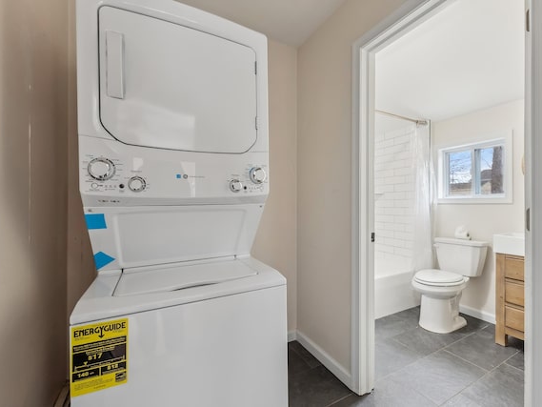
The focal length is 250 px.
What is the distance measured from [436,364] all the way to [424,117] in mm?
2518

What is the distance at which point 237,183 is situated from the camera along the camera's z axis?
1.07m

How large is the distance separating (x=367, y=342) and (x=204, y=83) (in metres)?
1.64

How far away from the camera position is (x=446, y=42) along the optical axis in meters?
1.59

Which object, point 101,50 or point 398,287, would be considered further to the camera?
point 398,287

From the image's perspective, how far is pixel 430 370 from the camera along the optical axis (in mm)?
1643

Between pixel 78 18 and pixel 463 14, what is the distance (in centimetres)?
187

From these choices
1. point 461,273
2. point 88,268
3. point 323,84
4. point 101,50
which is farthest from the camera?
point 461,273

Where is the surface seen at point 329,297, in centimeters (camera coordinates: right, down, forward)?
(41, 66, 171)

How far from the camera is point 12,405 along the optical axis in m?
0.77

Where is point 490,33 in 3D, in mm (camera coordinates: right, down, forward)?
(1368, -1059, 1490)

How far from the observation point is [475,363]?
1702 mm

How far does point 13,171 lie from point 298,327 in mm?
1977

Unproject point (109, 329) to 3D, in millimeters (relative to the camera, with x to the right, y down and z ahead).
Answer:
(-450, 350, 703)

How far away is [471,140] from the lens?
8.68ft

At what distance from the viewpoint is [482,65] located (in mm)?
1803

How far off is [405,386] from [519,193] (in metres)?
2.15

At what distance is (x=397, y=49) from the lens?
5.62ft

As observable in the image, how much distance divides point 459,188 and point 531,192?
2.42 m

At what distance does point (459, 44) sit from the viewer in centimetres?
160

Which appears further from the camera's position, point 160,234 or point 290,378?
point 290,378

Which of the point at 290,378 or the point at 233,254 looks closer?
the point at 233,254

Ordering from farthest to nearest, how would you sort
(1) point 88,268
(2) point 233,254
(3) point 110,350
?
1. (1) point 88,268
2. (2) point 233,254
3. (3) point 110,350
